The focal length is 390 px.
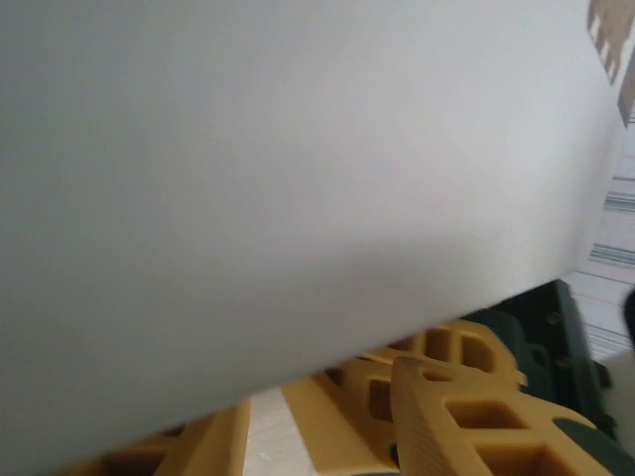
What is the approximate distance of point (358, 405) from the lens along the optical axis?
0.098 m

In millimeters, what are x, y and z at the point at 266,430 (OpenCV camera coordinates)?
(-20, 81, 160)

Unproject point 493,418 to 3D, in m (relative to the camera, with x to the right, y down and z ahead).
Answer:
(0.033, 0.034, 0.071)

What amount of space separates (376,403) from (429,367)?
0.089ft

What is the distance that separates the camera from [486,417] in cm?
7.2

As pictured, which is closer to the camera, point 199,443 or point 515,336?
point 199,443

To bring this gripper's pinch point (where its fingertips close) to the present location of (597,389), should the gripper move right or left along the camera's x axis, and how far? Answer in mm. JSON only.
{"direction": "right", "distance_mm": 90}

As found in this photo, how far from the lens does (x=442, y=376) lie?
0.263 ft

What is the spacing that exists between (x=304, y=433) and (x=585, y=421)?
75 mm

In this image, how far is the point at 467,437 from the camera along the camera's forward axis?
0.058 meters

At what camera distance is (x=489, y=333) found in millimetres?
116

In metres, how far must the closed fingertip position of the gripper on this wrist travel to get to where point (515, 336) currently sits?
0.066

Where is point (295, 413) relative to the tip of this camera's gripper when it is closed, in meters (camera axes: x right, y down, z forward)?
(-0.006, 0.018, 0.020)

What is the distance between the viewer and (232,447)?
76 millimetres

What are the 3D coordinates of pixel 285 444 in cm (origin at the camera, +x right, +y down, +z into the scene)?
(-1.3, 9.3, 17.1)

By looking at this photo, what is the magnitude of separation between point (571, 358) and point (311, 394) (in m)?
0.084

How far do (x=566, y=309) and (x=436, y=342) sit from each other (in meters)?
0.054

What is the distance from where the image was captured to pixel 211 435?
63mm

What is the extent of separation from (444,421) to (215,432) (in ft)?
0.126

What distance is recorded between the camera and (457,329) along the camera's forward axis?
4.53 inches

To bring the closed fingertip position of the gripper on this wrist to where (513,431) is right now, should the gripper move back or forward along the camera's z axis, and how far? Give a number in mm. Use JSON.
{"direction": "back", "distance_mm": 35}

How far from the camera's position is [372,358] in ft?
0.350

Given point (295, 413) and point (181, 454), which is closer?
point (181, 454)

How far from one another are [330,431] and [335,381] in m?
0.013
